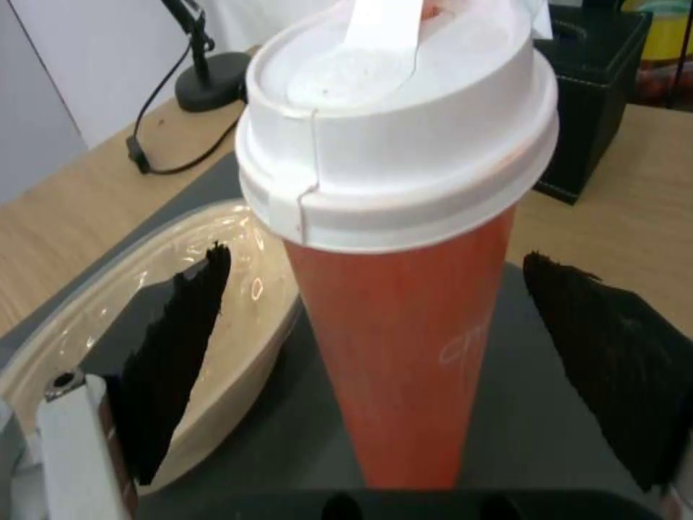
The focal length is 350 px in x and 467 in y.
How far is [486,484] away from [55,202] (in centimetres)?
58.7

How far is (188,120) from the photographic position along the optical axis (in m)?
0.584

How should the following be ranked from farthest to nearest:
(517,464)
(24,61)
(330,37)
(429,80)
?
(24,61), (517,464), (330,37), (429,80)

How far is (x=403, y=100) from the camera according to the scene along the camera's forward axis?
0.233ft

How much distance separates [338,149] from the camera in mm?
74

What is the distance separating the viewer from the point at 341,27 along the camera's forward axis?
0.107m

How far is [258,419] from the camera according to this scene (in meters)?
0.250

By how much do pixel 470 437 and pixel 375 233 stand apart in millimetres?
184

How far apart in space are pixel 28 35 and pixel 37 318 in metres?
0.720

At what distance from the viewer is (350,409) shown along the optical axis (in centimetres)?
14.0

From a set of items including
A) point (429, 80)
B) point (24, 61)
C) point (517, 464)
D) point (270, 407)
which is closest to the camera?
point (429, 80)

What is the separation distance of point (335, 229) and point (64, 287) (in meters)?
0.420

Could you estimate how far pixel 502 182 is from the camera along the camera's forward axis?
0.241 ft

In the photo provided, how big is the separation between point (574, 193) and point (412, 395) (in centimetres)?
28.8

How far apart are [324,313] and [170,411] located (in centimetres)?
4.5

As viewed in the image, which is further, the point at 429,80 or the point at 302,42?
the point at 302,42

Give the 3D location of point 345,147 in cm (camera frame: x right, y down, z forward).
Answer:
(0.0, -1.7, 7.4)

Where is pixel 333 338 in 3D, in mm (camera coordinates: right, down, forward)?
(-4, 20, 112)

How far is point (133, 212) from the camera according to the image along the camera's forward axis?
442mm

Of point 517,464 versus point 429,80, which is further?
point 517,464

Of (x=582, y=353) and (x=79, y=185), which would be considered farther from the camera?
(x=79, y=185)

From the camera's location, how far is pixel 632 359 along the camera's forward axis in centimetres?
7.9

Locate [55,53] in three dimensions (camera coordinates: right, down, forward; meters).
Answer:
(-0.663, -0.346, 0.810)
